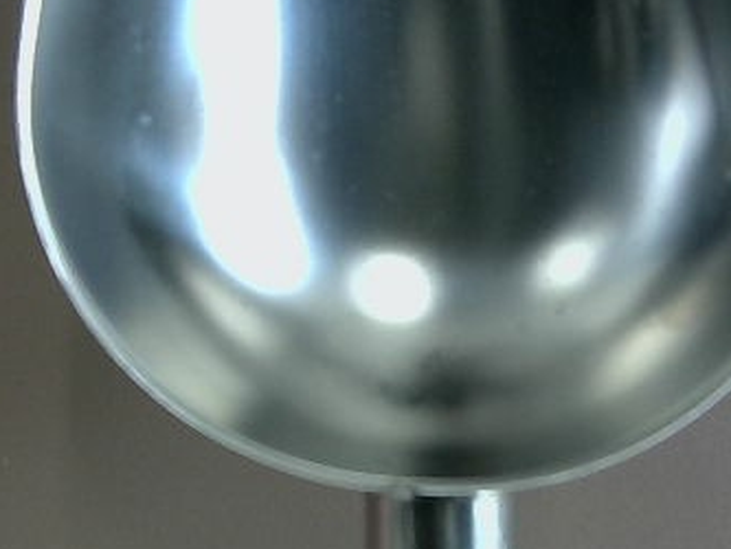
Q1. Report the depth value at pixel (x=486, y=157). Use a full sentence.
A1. Measured from the camera, pixel (x=486, y=157) is 128 millimeters away.

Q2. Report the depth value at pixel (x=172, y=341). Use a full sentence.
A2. Measured from the camera, pixel (x=172, y=341) is 124 millimeters away.

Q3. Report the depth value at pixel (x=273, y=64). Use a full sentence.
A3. Measured from the camera, pixel (x=273, y=64) is 127 millimeters away.

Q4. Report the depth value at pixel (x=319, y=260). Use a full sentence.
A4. Measured from the camera, pixel (x=319, y=260) is 127 millimeters away.

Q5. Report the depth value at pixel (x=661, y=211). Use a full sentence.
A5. Measured from the camera, pixel (x=661, y=211) is 131 millimeters away.

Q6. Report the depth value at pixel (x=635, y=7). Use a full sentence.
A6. Measured from the camera, pixel (x=635, y=7) is 130 millimeters away.

